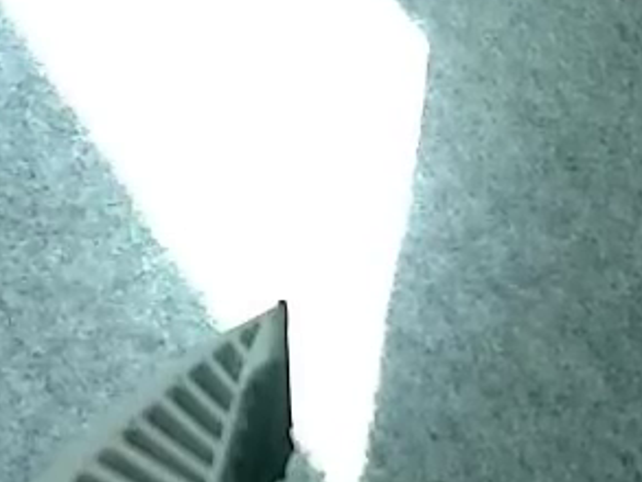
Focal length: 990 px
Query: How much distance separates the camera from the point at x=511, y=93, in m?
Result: Roughly 0.370 m
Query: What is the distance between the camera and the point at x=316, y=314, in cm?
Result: Roughly 29.7 cm
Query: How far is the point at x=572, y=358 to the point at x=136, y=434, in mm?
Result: Roughly 236 mm
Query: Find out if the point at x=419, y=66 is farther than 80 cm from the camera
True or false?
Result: False
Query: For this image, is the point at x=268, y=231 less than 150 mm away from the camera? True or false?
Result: False
